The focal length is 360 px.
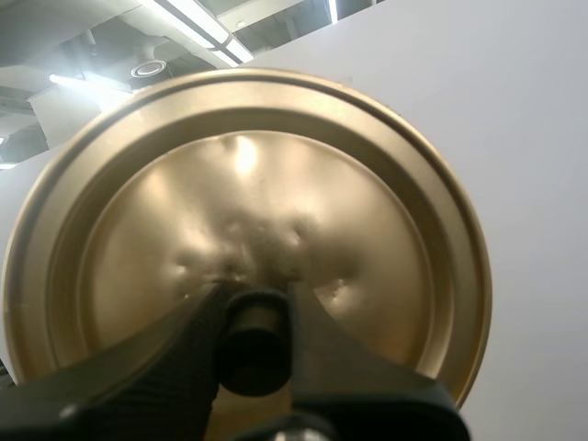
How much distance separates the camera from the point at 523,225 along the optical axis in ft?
1.016

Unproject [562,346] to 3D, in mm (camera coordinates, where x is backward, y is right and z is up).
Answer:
(-304, 226, -110)

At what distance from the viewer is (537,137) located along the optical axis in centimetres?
29.6

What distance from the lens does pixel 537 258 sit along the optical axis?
1.012 feet

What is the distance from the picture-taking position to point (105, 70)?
23.8 centimetres

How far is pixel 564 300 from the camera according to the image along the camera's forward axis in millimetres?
303

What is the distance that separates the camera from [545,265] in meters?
0.307

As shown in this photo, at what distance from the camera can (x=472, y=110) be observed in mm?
291

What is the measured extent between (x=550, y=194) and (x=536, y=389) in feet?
0.566

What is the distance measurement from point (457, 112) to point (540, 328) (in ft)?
0.659

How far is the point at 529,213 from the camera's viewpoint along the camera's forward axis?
30.8cm

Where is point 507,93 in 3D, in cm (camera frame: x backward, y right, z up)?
(-28.7, 16.8, 10.2)

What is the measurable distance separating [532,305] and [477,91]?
7.49 inches

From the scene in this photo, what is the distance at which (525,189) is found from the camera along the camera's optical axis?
306 millimetres

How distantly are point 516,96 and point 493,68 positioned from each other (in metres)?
0.031

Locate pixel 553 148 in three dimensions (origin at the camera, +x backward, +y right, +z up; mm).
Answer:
(-296, 212, 59)

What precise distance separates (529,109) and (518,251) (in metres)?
0.120
